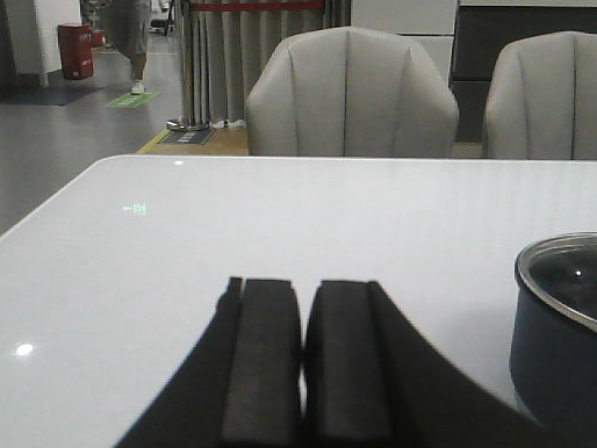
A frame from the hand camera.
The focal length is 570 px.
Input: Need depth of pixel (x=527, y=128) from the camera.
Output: 126.9 cm
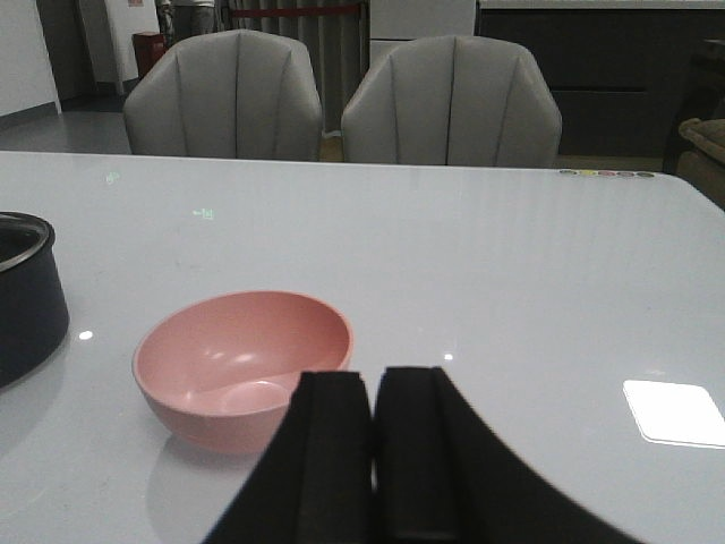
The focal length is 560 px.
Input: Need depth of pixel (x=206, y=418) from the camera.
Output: 28.9 cm
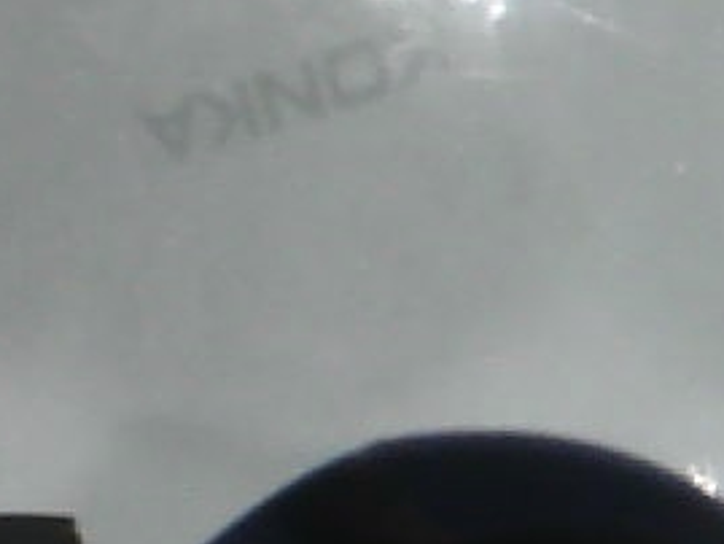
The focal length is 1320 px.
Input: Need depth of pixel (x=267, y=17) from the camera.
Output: 14.4 cm
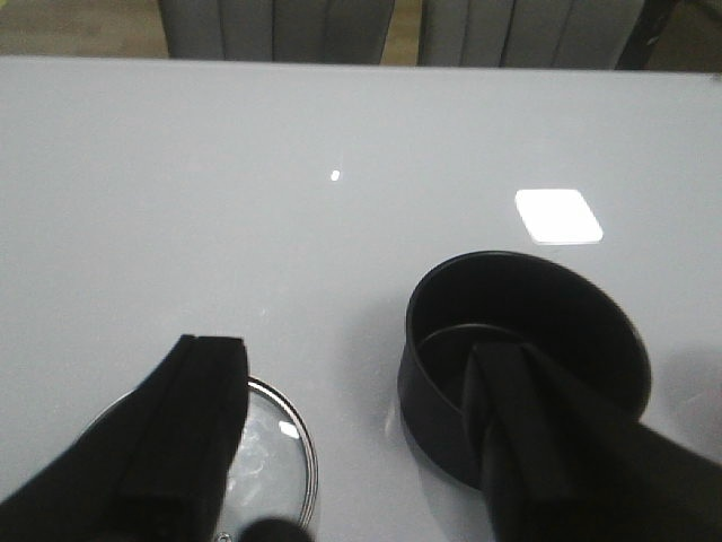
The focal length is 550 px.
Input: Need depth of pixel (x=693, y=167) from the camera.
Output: 74.4 cm
